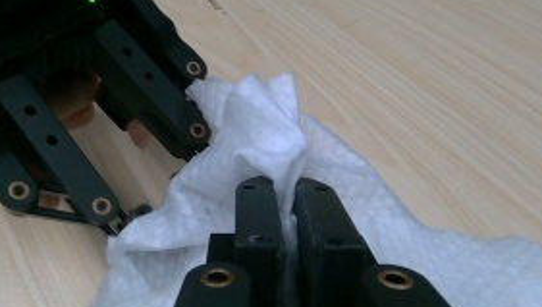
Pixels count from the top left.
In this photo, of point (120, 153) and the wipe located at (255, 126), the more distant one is point (120, 153).
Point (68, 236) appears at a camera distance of 183 mm.
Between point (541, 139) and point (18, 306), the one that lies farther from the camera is point (541, 139).
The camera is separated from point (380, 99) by 254 mm.
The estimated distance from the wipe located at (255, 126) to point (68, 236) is 123 mm.
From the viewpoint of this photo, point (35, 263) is 174 mm away.
